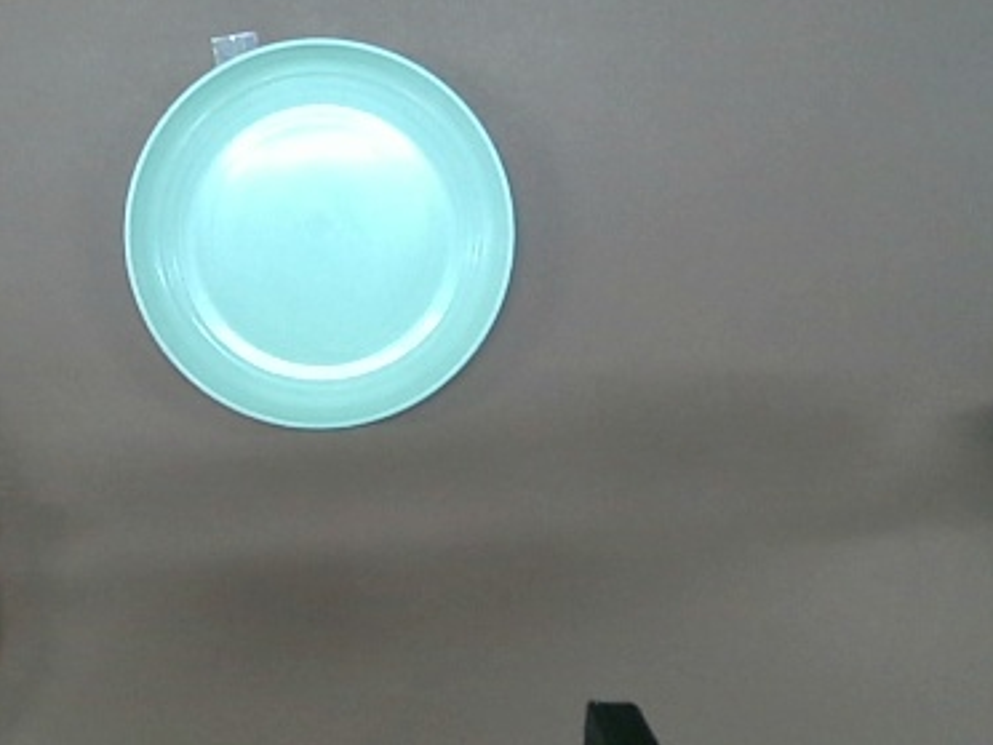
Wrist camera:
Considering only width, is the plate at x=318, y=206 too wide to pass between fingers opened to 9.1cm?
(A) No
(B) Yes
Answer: (B)
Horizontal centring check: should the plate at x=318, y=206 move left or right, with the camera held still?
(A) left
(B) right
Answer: (B)
